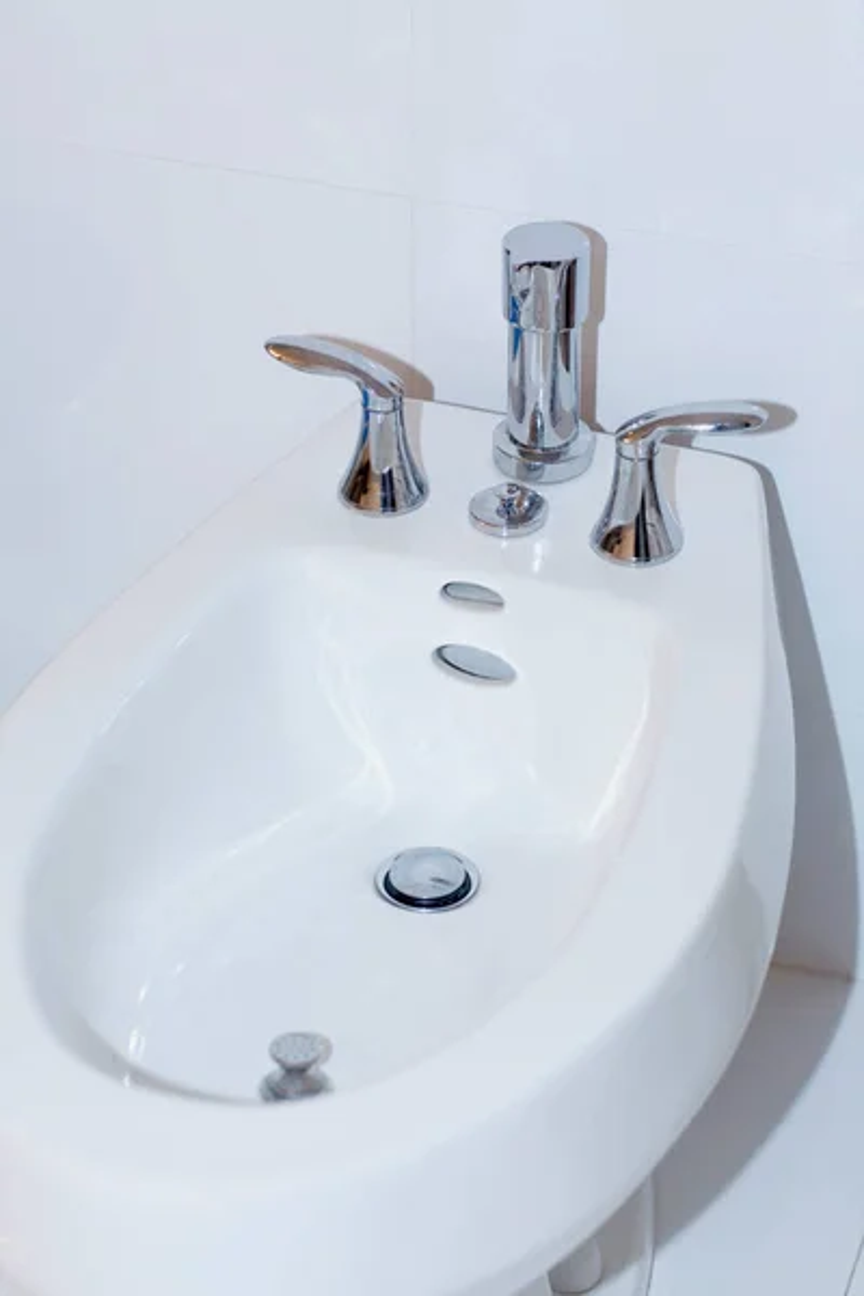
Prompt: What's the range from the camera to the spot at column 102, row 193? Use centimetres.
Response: 178.4cm

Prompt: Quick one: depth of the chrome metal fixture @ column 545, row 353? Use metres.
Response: 1.579m

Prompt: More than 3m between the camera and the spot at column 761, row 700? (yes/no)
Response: no

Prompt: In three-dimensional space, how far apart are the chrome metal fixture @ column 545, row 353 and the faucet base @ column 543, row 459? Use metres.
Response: 0.070m

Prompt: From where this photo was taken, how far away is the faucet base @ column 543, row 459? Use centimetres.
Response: 161.5cm

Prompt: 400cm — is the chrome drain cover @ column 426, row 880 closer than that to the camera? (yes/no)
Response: yes

